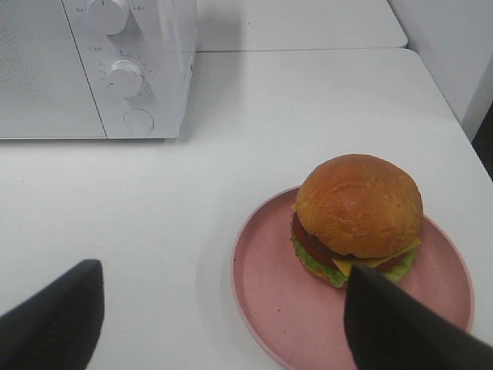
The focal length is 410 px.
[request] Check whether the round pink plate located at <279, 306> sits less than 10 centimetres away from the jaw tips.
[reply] No.
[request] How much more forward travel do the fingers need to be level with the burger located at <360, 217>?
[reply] 19.1 centimetres.
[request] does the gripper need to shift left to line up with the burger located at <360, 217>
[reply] No.
